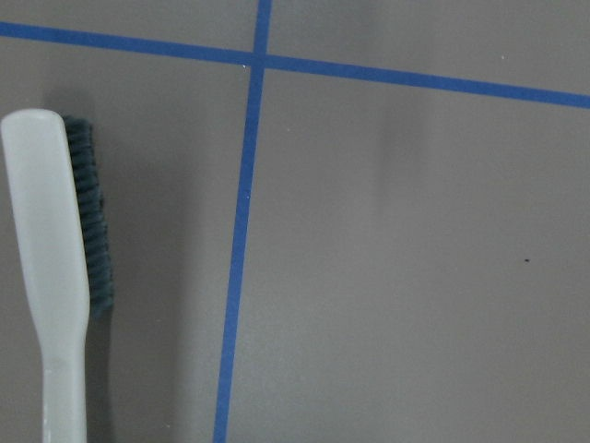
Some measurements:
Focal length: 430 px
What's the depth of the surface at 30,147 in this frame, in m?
0.264 metres.
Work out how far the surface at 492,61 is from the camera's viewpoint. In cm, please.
33.0 centimetres.
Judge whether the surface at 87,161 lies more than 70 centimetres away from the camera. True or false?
False.
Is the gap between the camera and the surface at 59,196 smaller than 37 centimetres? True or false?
True.
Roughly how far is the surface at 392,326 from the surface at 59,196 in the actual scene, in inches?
10.1 inches.
